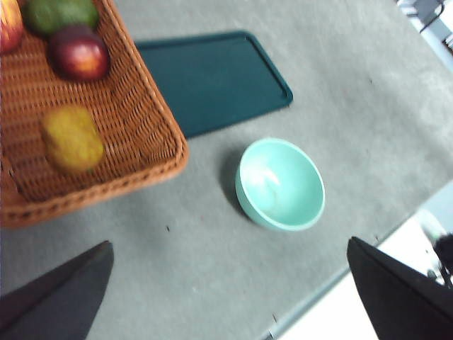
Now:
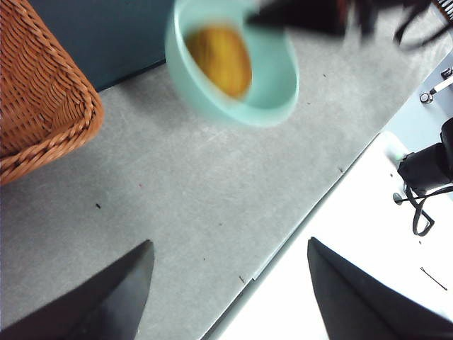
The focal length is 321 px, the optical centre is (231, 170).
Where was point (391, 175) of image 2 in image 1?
[427, 251]
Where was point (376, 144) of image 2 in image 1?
[413, 220]
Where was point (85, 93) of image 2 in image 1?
[178, 140]
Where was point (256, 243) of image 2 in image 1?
[291, 288]
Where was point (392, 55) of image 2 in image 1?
[434, 142]
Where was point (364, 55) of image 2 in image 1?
[407, 139]
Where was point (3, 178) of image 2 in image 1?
[115, 192]
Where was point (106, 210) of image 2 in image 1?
[173, 233]
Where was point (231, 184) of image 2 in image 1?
[275, 231]
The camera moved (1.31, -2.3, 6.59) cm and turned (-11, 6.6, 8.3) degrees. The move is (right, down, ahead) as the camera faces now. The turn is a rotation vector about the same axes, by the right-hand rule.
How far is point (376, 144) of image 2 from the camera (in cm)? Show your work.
In image 1: (413, 220)
Lens distortion: small
Corrected for the turn = (413, 220) rotated by (11, -6.6, -8.3) degrees = (367, 134)
Shift in y = 134 − 144 = -10 px
Pixels from centre = 134 − 170 = -36 px
Depth = (focal length × move down − pixels from centre × move ahead) ÷ shift = (321 × (-2.3) − (-36) × 6.59) ÷ (-10) = (-738.3 − (-237.24)) ÷ (-10) = -501.06 ÷ (-10) = 50.1 cm
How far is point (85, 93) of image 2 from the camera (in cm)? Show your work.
In image 1: (178, 140)
Lens distortion: small
Corrected for the turn = (178, 140) rotated by (11, -6.6, -8.3) degrees = (128, 86)
Shift in x = 128 − 85 = 43 px
Pixels from centre = 128 − 231 = -103 px
Depth = (focal length × move right − pixels from centre × move ahead) ÷ shift = (321 × 1.31 − (-103) × 6.59) ÷ 43 = (420.51 − (-678.77)) ÷ 43 = 1099.28 ÷ 43 = 25.6 cm
